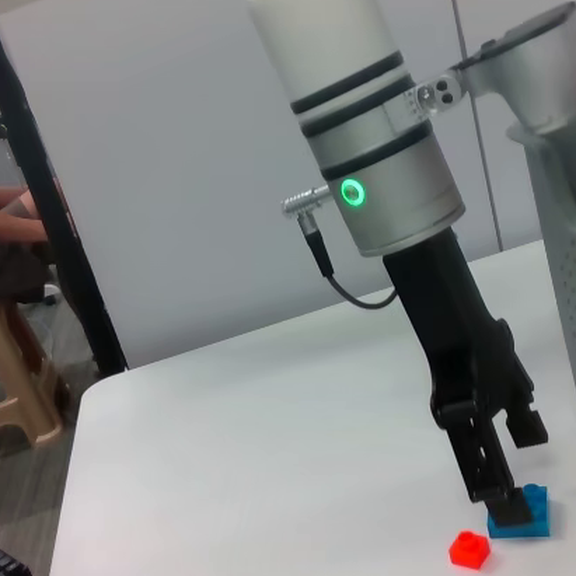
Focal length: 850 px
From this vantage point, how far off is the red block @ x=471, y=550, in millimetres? Around 437 mm.
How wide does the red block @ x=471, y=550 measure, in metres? Around 0.018 m.
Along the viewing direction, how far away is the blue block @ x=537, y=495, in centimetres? Around 46.1 cm.
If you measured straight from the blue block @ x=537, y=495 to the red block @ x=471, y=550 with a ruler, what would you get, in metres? Around 0.052 m.
